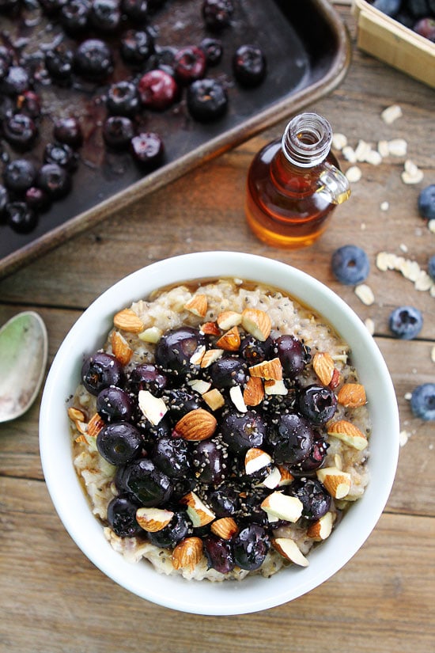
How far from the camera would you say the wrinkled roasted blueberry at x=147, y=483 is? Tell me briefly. Its depth is about 39.1 cm.
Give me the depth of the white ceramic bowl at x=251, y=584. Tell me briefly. Somewhere near 42.2 cm.
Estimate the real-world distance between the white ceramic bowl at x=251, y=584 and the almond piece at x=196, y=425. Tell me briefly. Around 7.4 cm, point to point.
